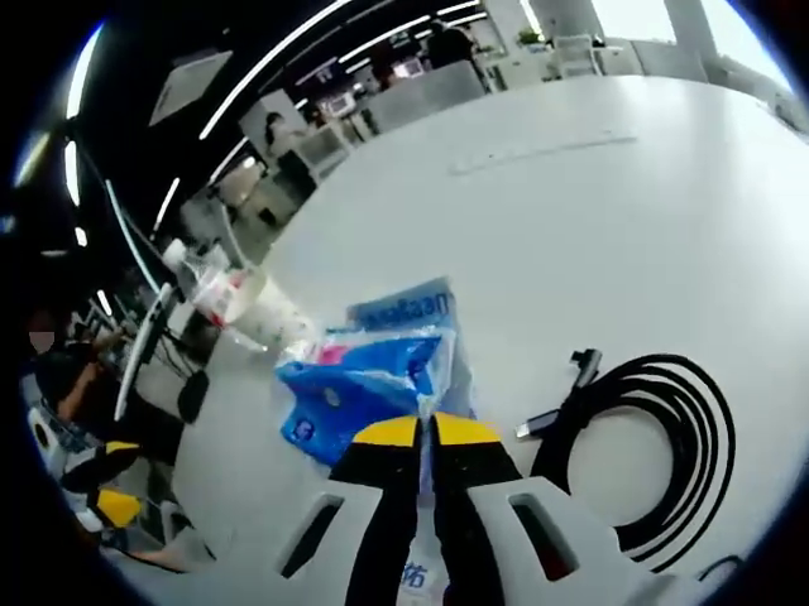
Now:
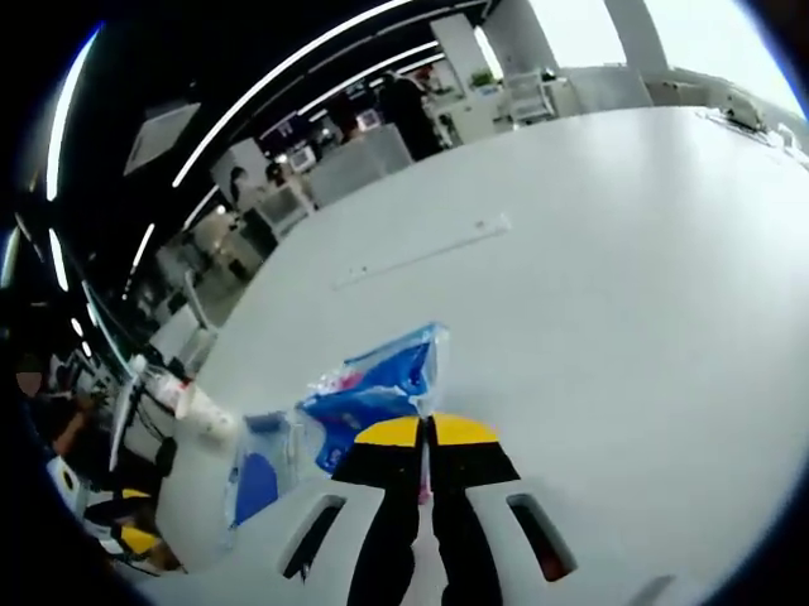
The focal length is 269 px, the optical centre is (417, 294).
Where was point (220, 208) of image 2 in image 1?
[248, 161]
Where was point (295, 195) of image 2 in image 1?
[335, 136]
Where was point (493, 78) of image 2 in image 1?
[540, 38]
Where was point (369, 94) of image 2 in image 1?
[414, 43]
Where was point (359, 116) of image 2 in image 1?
[402, 65]
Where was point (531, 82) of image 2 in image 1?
[581, 45]
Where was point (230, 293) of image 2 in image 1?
[260, 242]
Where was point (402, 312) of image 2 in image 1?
[567, 184]
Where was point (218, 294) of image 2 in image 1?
[246, 243]
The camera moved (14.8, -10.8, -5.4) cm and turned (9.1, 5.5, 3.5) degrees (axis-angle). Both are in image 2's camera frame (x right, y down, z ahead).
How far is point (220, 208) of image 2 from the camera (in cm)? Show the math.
Same point in image 1: (248, 161)
Lens distortion: too large to triangulate
Depth ≈ 347.3 cm
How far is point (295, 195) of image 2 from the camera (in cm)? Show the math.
Same point in image 1: (335, 136)
Lens distortion: too large to triangulate
Depth ≈ 226.4 cm
